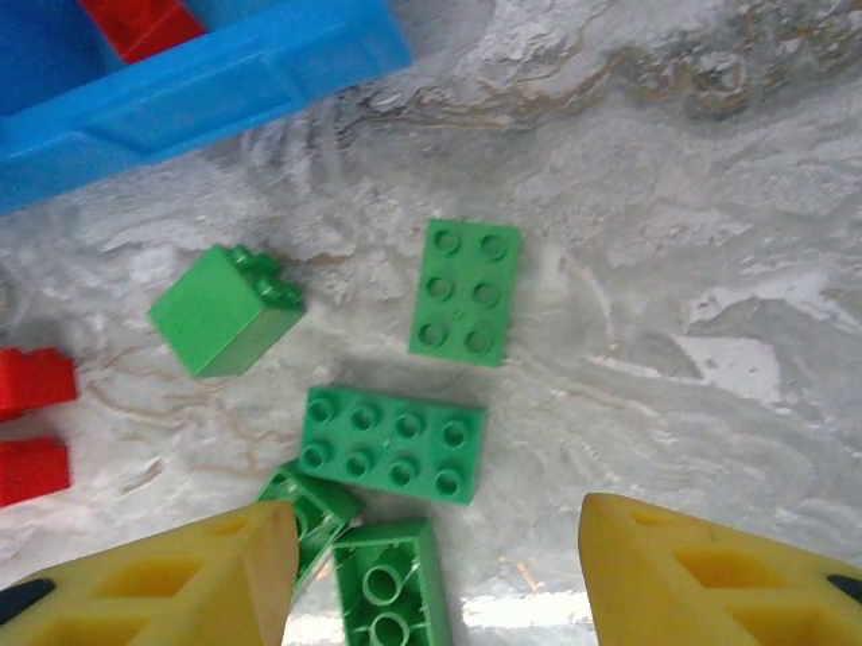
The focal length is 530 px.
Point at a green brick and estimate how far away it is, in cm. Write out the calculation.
Position in the image: (462, 312)
Endpoints: (455, 359), (476, 224)
Apparent size = √((476 - 455)² + (359 - 224)²) = 137 px
Physical size ≈ 4.7 cm
Distance = focal length × physical size / apparent size = 530 × 4.7 / 137 = 18.2 cm
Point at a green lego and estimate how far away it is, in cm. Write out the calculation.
Position in the image: (225, 312)
Endpoints: (178, 357), (276, 263)
Apparent size = √((276 - 178)² + (357 - 263)²) = 136 px
Physical size ≈ 5.0 cm
Distance = focal length × physical size / apparent size = 530 × 5.0 / 136 = 19.5 cm
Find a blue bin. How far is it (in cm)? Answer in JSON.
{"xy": [85, 117], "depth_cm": 17.0}
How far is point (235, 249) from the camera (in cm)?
18.9
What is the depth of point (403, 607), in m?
0.18
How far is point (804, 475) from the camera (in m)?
0.17
